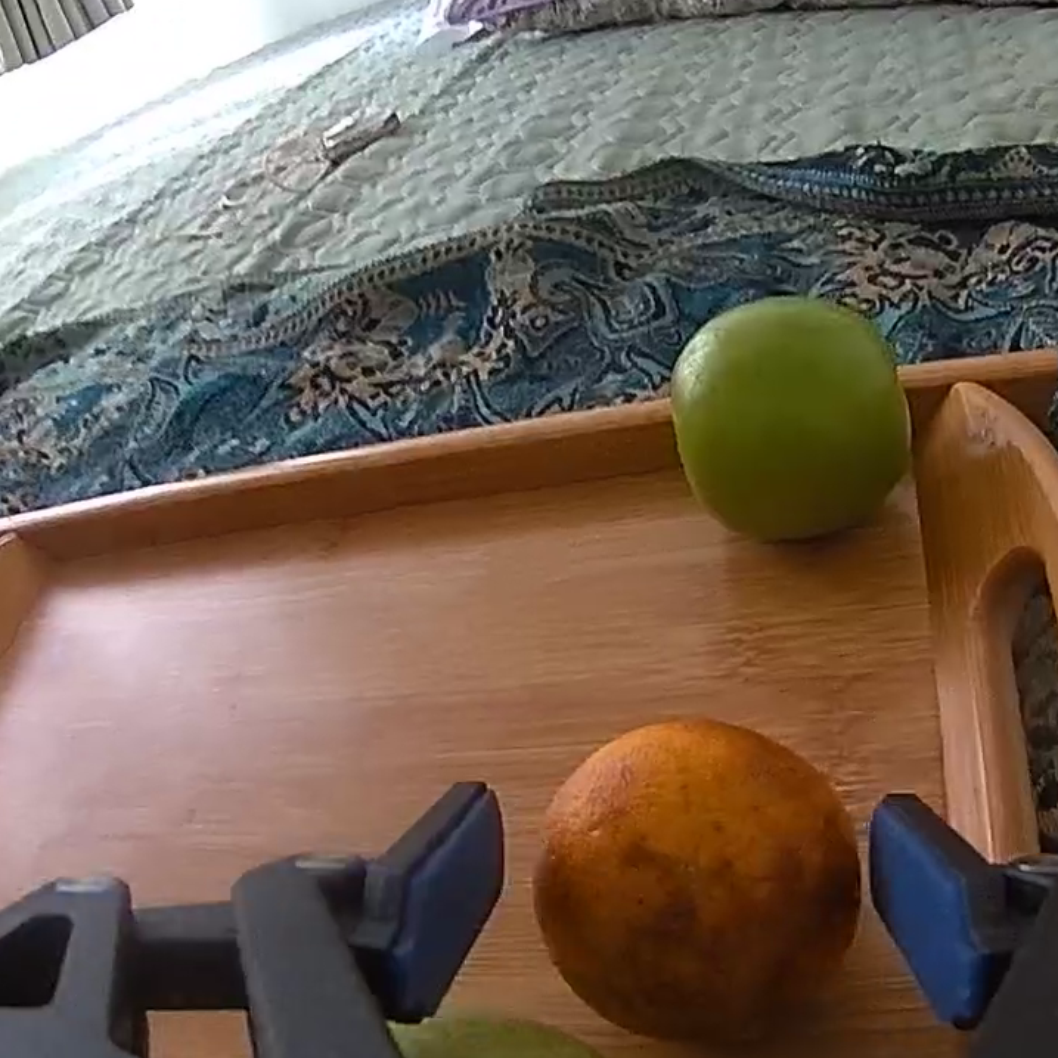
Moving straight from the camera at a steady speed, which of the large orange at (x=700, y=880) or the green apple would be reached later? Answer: The green apple
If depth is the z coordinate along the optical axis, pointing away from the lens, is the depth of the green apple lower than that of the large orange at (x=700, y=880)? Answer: No
